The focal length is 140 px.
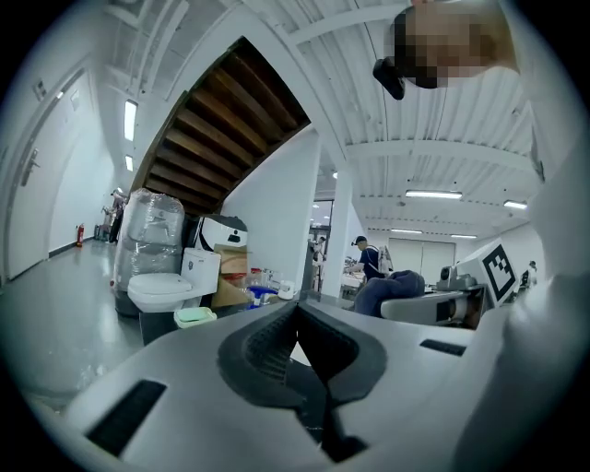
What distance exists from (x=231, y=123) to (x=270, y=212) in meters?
1.136

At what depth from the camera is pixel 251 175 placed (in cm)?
205.8

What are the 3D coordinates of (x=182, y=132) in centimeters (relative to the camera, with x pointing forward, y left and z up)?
(112.9, 131.0, 120.0)

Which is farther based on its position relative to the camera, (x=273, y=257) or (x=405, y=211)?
(x=405, y=211)

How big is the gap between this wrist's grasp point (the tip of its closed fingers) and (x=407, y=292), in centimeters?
11.6

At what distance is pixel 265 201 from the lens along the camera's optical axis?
5.755ft

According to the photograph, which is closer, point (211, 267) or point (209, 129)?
point (211, 267)

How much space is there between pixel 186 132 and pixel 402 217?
558.5 cm

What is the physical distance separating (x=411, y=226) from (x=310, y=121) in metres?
4.539

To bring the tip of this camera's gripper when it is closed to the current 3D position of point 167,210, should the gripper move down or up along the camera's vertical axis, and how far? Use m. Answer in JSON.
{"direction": "up", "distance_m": 0.266}

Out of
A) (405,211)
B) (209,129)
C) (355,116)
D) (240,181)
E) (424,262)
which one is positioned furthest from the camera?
(424,262)

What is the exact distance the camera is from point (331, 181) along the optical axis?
3391 mm

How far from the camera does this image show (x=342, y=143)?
170.2 centimetres

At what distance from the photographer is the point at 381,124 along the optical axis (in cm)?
139.2

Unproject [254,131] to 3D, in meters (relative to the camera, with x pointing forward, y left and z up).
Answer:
(1.505, 0.523, 1.332)

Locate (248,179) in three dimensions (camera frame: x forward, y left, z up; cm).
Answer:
(207.6, 75.5, 89.6)

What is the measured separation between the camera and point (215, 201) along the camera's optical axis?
2224 mm

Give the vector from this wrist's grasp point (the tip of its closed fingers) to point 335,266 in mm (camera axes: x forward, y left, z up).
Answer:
(1858, -566, -410)

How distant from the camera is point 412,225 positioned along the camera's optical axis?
385.2 centimetres

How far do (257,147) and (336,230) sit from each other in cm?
161.4

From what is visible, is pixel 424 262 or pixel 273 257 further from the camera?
pixel 424 262

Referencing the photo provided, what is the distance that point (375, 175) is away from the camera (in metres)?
2.523

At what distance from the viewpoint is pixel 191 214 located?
6.850ft

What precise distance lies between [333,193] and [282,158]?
252.5 cm

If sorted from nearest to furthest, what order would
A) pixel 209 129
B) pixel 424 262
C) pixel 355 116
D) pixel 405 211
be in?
pixel 209 129, pixel 355 116, pixel 405 211, pixel 424 262

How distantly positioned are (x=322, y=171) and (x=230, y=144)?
2.189 metres

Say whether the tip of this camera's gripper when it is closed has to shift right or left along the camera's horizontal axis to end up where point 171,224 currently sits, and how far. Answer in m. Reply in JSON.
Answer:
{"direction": "left", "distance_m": 1.104}
